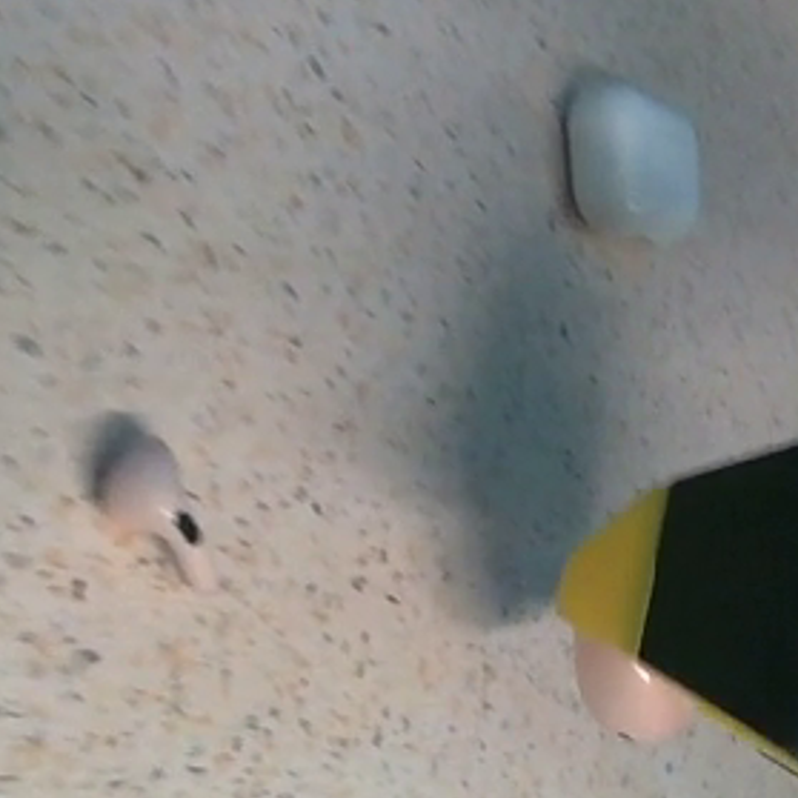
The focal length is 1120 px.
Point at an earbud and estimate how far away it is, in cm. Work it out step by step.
Pixel: (141, 496)
Edge pixels: (119, 534), (186, 501)
Size in the image = sqrt((186 - 119)^2 + (534 - 501)^2) = 75 px
Physical size: about 1.3 cm
Depth = focal length * physical size / size in the image = 1120 * 1.3 / 75 = 19.4 cm
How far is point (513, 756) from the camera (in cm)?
28.5
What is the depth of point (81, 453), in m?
0.191
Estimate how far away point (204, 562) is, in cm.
20.0
